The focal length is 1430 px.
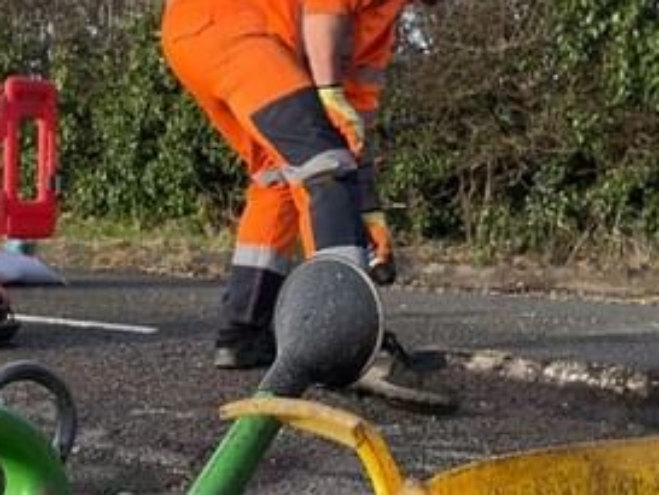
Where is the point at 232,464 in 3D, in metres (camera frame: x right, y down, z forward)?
(-0.12, 0.26, 1.70)

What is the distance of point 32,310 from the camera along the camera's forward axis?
6.95m

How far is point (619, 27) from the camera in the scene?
9.99 m

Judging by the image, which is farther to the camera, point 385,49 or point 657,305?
point 657,305

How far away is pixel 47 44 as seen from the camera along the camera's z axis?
1344cm

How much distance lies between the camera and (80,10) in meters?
13.1

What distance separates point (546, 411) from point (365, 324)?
8.94 feet

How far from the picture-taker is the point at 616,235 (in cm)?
995

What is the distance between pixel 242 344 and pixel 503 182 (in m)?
5.78

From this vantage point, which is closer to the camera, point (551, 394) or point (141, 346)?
point (551, 394)

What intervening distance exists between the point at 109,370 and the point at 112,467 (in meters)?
1.47

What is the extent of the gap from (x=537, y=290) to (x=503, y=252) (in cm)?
207

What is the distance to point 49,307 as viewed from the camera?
708 centimetres

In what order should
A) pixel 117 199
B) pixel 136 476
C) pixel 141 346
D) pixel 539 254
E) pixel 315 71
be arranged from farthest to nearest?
pixel 117 199 → pixel 539 254 → pixel 141 346 → pixel 315 71 → pixel 136 476

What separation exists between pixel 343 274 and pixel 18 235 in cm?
682

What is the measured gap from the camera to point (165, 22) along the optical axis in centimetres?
500

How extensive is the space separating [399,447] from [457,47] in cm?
725

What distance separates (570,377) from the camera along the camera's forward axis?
508 cm

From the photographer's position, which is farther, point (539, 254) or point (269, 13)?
point (539, 254)

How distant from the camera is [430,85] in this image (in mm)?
10832

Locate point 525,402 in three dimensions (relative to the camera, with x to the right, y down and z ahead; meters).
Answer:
(0.63, 0.50, 4.67)

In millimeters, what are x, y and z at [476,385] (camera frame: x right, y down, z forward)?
(504, 474, 4949)

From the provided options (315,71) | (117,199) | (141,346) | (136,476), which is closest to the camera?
(136,476)
